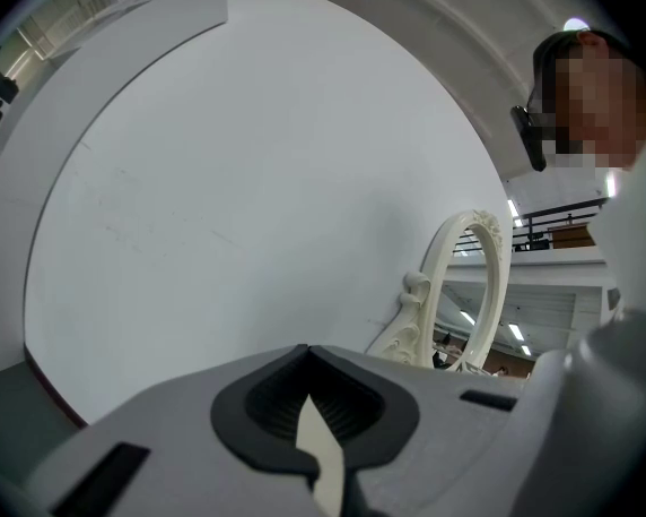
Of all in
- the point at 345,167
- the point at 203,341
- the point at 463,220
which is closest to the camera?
the point at 203,341

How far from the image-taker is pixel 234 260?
1.055ft

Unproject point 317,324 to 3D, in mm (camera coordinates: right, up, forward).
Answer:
(-10, -149, 370)

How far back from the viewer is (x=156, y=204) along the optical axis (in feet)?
0.886

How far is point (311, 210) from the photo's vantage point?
0.378 m

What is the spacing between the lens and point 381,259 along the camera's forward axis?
43.0cm

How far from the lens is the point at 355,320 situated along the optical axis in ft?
1.311

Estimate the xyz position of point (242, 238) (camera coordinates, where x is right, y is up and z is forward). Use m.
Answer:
(-0.167, 0.043, 0.329)

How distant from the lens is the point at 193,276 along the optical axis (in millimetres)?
293

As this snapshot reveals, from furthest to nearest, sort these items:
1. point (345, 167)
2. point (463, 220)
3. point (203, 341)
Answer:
1. point (463, 220)
2. point (345, 167)
3. point (203, 341)

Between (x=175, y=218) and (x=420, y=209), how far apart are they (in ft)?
2.145

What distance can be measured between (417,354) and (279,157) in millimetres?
626

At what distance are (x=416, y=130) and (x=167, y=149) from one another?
797mm

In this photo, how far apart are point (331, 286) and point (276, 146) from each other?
361 millimetres

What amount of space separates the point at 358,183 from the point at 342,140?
13.4 centimetres

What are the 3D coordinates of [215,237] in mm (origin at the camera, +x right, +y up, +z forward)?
(-223, 46, 312)

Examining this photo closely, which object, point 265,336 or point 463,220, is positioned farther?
point 463,220

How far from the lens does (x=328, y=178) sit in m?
0.395

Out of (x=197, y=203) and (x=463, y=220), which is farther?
(x=463, y=220)

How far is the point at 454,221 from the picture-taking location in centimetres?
49.1

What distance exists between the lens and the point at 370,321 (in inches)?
16.31

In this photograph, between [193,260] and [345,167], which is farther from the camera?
[345,167]

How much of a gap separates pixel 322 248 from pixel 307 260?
1.74 inches
